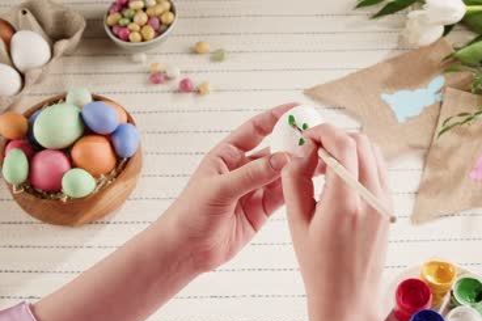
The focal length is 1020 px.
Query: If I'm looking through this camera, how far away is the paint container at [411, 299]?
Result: 43.0 inches
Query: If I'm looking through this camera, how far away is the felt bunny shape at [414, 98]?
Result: 51.8 inches
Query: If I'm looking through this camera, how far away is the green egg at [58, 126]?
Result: 45.5 inches
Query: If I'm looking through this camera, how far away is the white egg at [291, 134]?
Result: 39.5 inches
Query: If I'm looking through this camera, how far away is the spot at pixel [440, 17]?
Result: 48.6 inches
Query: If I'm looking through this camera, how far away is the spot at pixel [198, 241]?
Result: 39.2 inches
